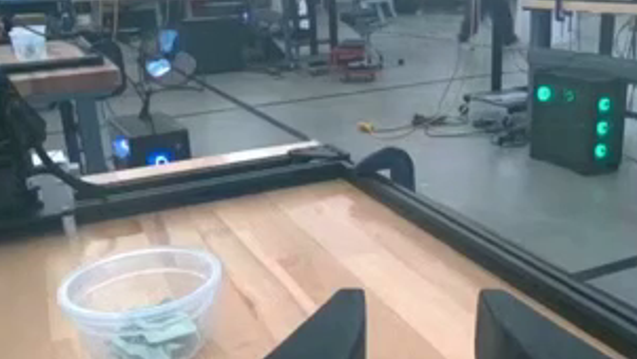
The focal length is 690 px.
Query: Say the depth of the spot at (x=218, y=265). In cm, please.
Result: 47.7
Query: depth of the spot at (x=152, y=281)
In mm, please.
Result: 524
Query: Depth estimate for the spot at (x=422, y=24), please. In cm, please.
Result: 565.4
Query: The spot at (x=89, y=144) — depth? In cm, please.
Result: 221.2
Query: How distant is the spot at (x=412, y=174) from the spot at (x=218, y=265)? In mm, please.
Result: 389
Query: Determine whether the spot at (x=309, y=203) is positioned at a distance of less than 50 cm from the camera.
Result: no
